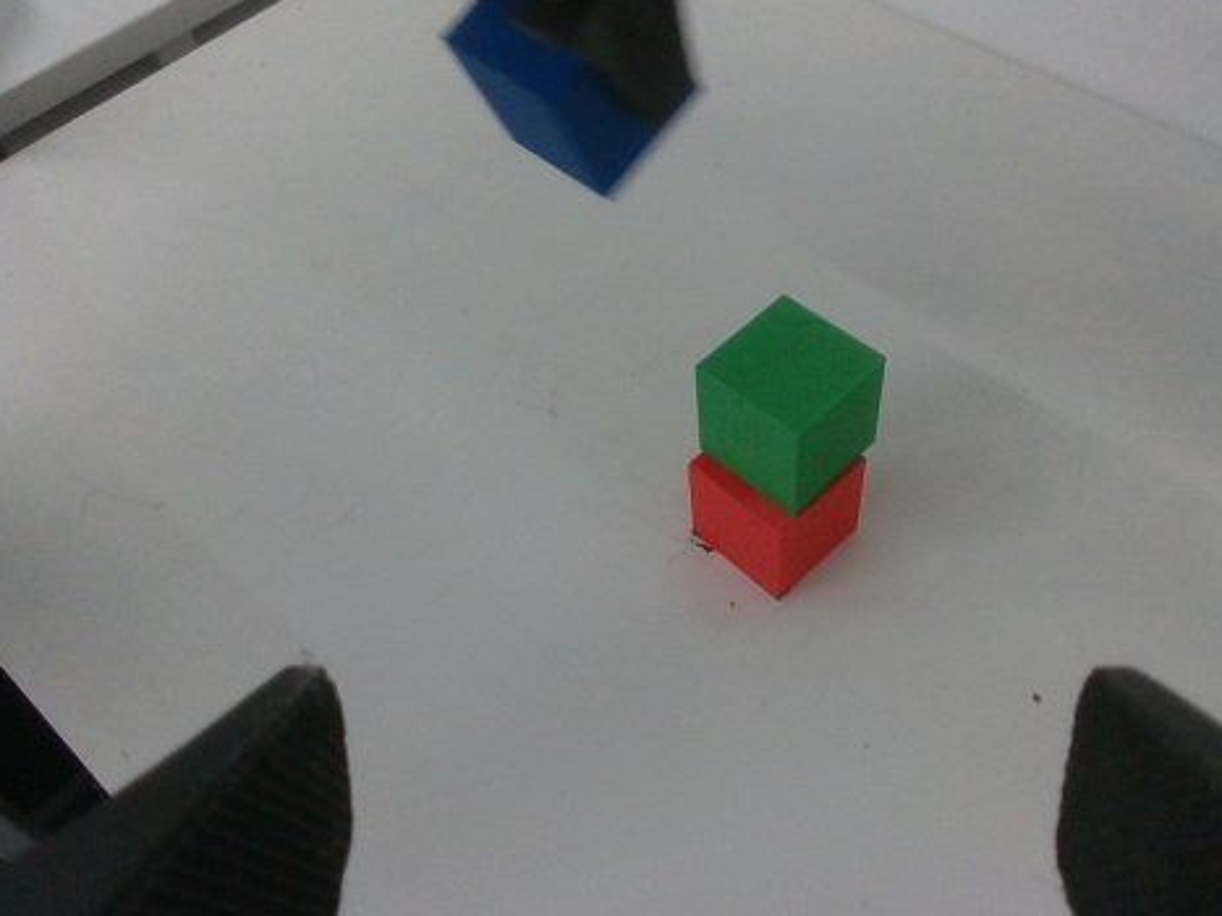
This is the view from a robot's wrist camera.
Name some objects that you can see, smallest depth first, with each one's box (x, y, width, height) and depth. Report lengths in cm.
- green cube: [696, 296, 188, 217], 40.8 cm
- red cube: [688, 453, 178, 146], 45.6 cm

